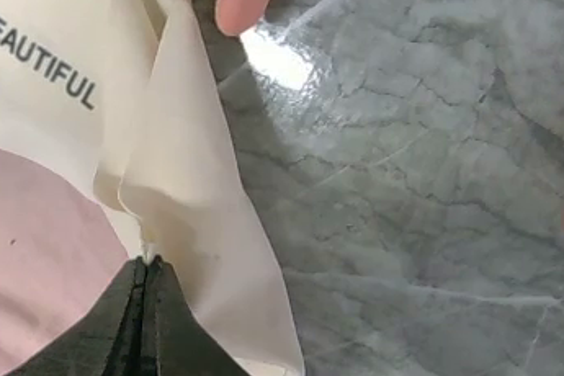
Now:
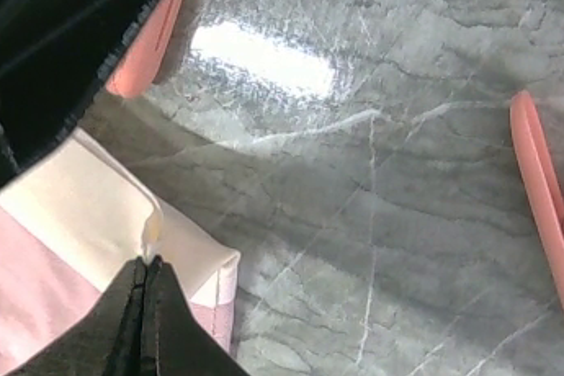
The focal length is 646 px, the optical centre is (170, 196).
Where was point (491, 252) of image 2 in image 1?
out of view
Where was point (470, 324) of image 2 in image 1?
out of view
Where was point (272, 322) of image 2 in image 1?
out of view
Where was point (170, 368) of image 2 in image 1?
on the gripper
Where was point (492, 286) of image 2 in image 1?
out of view
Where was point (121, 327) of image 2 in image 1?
on the gripper
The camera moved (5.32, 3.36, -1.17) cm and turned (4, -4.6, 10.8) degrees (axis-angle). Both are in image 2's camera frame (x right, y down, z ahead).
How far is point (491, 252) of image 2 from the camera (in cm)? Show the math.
In image 1: out of view, so can't triangulate
Depth ≈ 14.2 cm
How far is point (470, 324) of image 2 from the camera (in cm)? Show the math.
In image 1: out of view, so can't triangulate
Depth ≈ 15.1 cm
